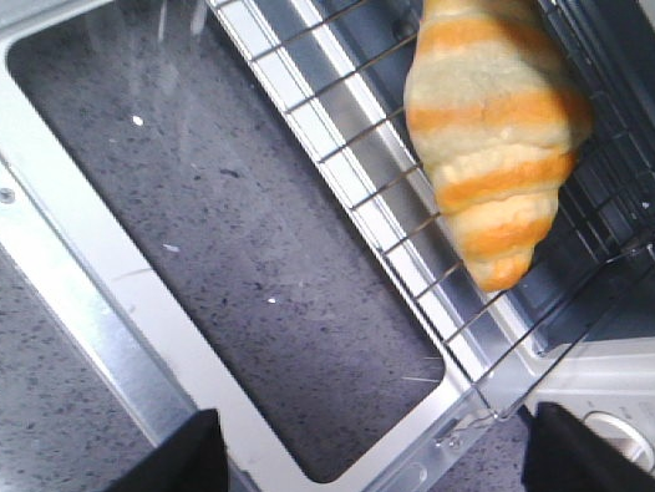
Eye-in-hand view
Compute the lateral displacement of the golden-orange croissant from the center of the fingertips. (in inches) 1.7 to the right
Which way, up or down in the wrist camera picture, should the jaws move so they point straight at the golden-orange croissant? up
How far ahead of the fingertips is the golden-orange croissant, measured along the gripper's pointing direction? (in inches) 5.3
